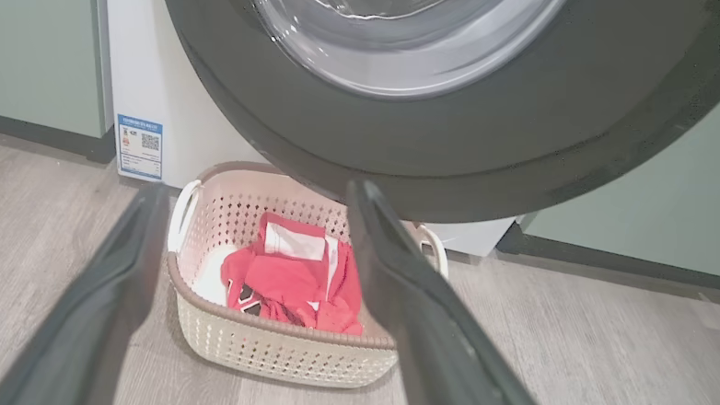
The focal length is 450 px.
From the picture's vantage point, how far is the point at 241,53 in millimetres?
480

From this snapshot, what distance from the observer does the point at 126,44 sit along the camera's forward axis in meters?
0.532

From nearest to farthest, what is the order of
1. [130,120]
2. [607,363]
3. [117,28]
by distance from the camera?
1. [117,28]
2. [130,120]
3. [607,363]

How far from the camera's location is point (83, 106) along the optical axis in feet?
2.011

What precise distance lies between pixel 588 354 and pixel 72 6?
894 mm

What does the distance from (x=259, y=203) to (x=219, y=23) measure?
26.2cm

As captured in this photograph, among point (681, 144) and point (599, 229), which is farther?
point (599, 229)

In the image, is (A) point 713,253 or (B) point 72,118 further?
(A) point 713,253

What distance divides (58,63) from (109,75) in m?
0.071

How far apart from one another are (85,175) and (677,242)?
0.971 meters

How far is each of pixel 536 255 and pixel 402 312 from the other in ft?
2.803

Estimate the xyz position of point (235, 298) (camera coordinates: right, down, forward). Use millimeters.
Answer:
(-160, 125, 573)

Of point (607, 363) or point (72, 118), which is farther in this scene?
point (607, 363)

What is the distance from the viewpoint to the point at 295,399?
555 millimetres

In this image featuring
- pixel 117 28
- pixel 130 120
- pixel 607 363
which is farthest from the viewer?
pixel 607 363

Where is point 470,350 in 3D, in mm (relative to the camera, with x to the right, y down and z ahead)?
(15, 20, 68)

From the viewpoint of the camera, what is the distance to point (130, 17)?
508mm

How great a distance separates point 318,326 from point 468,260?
0.366m

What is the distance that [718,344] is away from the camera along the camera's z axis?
871mm

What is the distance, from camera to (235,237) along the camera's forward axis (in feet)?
2.200

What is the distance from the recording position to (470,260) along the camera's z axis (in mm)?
841

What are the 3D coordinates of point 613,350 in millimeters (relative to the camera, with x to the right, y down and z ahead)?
(387, 227, 785)

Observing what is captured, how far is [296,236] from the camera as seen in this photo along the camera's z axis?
1.929ft
